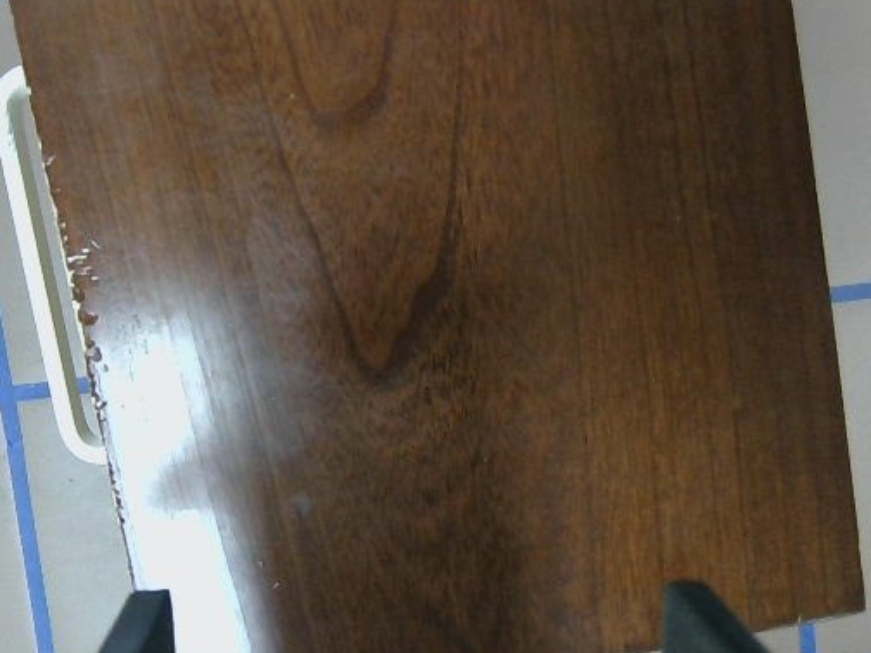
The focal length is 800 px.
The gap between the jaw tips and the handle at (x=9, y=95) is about 26.8 cm.
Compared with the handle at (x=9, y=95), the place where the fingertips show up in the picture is lower.
